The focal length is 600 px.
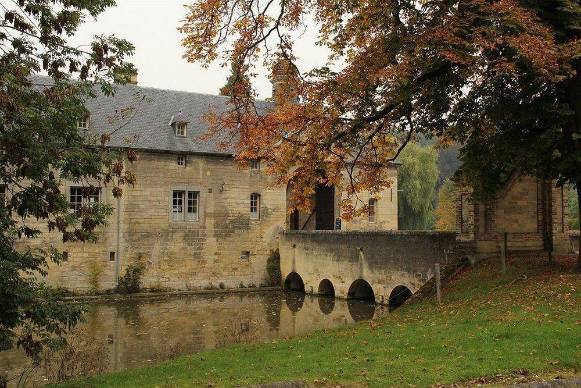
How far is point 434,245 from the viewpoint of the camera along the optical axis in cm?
1659

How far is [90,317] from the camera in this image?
18781 mm

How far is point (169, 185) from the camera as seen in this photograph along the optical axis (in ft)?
82.8

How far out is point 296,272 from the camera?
25391mm

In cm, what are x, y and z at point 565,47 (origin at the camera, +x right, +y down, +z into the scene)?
(471, -251, 1027)

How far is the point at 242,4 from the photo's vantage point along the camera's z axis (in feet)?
36.1

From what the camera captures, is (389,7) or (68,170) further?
(389,7)

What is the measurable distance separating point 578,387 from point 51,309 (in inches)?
252

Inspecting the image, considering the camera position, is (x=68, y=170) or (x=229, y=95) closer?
(x=68, y=170)

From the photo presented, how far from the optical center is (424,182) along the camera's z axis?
129ft

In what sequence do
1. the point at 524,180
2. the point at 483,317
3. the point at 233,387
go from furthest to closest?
the point at 524,180, the point at 483,317, the point at 233,387

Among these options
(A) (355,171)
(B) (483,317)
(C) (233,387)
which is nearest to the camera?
(C) (233,387)

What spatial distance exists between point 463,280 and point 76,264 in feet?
50.7

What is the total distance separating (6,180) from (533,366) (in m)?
6.81

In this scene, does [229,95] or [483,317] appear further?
[229,95]

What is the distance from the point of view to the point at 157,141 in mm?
25156

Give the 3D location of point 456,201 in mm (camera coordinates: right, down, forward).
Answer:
(4555, 207, 16375)

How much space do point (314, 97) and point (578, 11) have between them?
16.2 ft

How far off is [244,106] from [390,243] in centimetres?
850

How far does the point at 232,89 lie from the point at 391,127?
3.84 meters

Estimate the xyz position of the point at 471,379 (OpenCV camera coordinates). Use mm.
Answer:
(1996, 2044, 6602)

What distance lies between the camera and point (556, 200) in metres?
16.1

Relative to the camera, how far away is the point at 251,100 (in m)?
12.0
